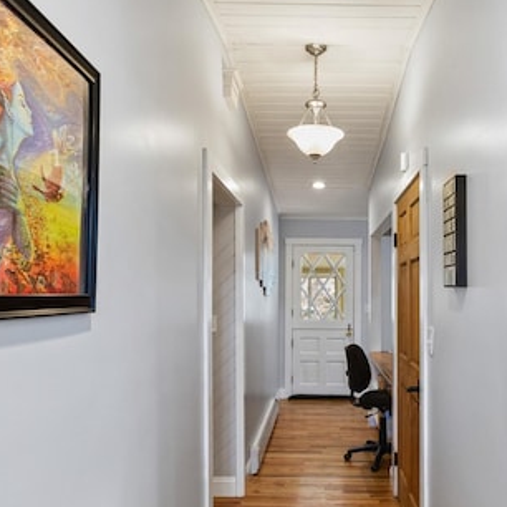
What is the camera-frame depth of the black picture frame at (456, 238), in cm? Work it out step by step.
Edge pixels: (455, 175), (454, 287)
Physical size across the view: about 39.0 cm
Size in the image = sqrt((455 - 454)^2 + (287 - 175)^2) = 112 px
Focal length: about 530 px
Depth = focal length * physical size / size in the image = 530 * 39.0 / 112 = 184.6 cm
